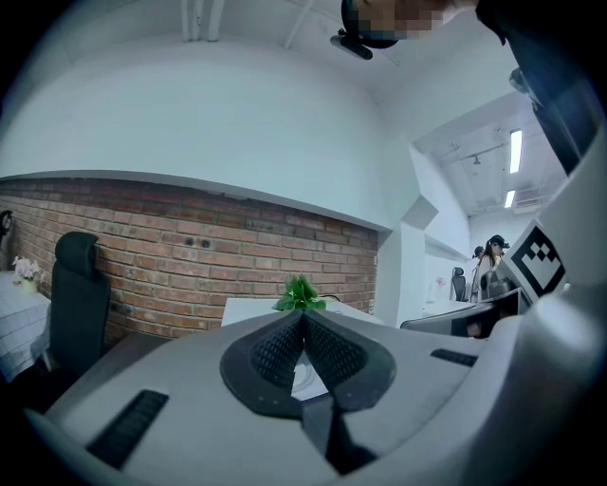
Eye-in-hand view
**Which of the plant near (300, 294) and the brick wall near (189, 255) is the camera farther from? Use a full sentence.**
Comparing the brick wall near (189, 255) and the plant near (300, 294), the more distant object is the brick wall.

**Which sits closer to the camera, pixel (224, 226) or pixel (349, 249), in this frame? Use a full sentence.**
Measured from the camera, the closer of pixel (224, 226) and pixel (349, 249) is pixel (224, 226).

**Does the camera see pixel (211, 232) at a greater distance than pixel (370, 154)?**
No

